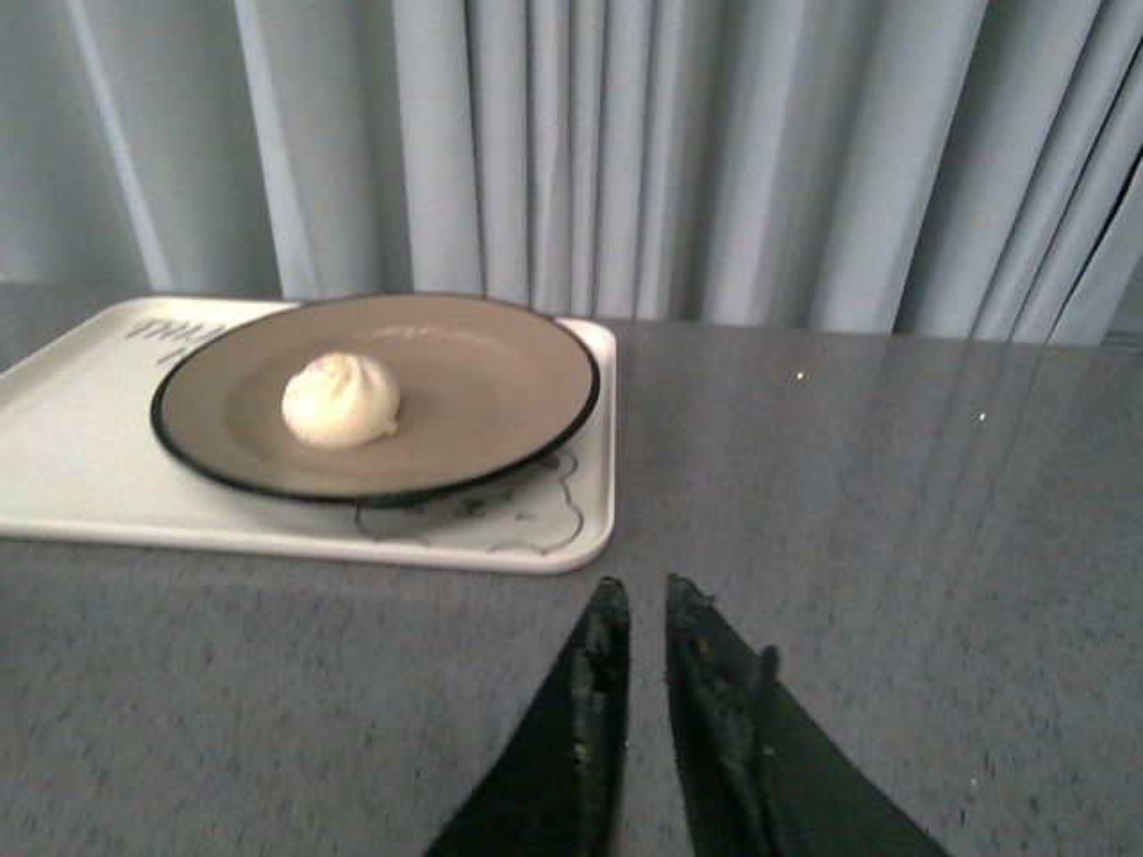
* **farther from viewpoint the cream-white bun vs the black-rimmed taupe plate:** black-rimmed taupe plate
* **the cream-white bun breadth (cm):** 5.8
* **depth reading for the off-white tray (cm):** 40.6
